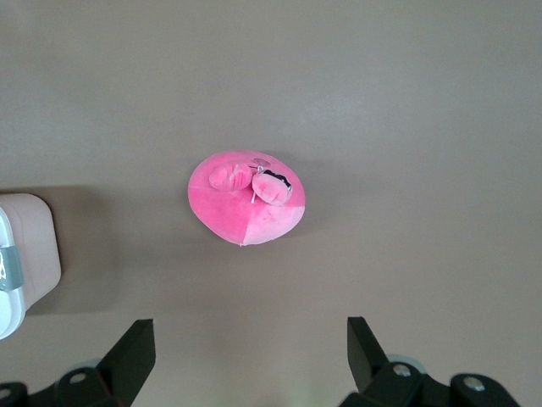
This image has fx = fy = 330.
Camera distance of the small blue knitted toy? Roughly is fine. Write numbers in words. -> Not found
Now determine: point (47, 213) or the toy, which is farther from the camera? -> Point (47, 213)
